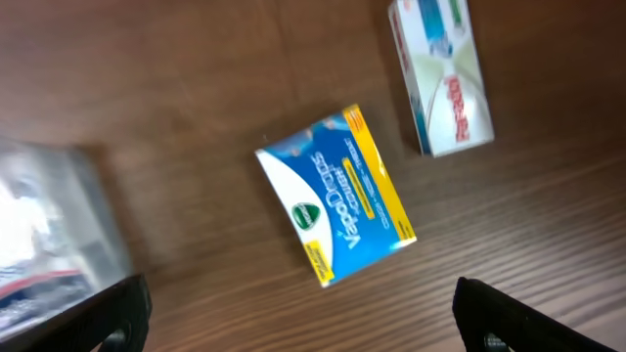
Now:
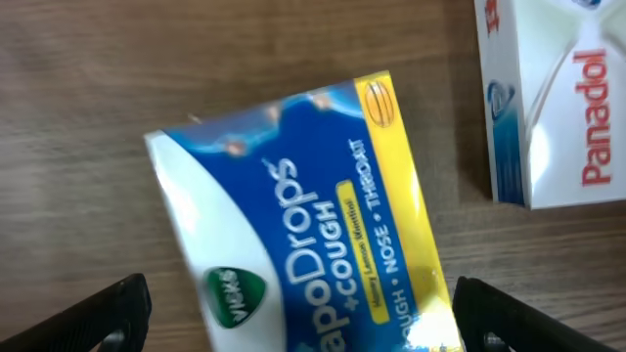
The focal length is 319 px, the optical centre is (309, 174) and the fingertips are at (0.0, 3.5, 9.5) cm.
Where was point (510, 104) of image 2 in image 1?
[419, 107]
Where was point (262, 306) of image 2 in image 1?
[319, 218]
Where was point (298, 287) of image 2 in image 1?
[333, 208]
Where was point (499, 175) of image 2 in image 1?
[421, 141]
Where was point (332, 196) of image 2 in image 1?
[341, 165]
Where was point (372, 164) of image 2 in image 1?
[356, 148]
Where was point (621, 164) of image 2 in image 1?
[473, 129]
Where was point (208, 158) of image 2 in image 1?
[285, 158]
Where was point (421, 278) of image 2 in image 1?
[386, 196]
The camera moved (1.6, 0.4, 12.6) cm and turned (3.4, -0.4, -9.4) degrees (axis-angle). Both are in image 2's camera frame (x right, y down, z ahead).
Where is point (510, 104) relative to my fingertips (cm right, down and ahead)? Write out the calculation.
In image 1: (419, 107)
Lens distortion: small
With the camera's turn undone = (419, 107) rotated by (-3.4, 0.4, 9.4) degrees = (428, 145)
Disparity in x = 428 - 510 = -82 px
Pixels from centre = 428 - 309 = 119 px
Depth = (focal length * move right - pixels from centre * move ahead) / disparity = (319 * 1.6 - 119 * 12.6) / (-82) = (510.4 - 1499.4) / (-82) = -989 / (-82) = 12.1 cm
Right of the camera = (x - centre x) * depth / focal length = (510 - 309) * 12.1 / 319 = 7.6 cm
Down from the camera = (y - centre y) * depth / focal length = (104 - 174) * 12.1 / 319 = -2.7 cm
From the fingertips = (right, down, depth) - fingertips = (7.6, -2.7, 12.1) - (0.0, 3.5, 9.5) = (7.6, -6.2, 2.6) cm
Between the fingers? no
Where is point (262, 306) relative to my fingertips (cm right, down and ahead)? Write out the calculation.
In image 1: (319, 218)
Lens distortion: small
With the camera's turn undone = (319, 218) rotated by (-3.4, 0.4, 9.4) degrees = (312, 239)
Disparity in y = 239 - 306 = -67 px
Pixels from centre = 239 - 174 = 65 px
Depth = (focal length * move down - pixels from centre * move ahead) / disparity = (319 * 0.4 - 65 * 12.6) / (-67) = (127.6 - 819) / (-67) = -691.4 / (-67) = 10.3 cm
Right of the camera = (x - centre x) * depth / focal length = (262 - 309) * 10.3 / 319 = -1.5 cm
Down from the camera = (y - centre y) * depth / focal length = (306 - 174) * 10.3 / 319 = 4.3 cm
From the fingertips = (right, down, depth) - fingertips = (-1.5, 4.3, 10.3) - (0.0, 3.5, 9.5) = (-1.5, 0.8, 0.8) cm
Between the fingers? maybe
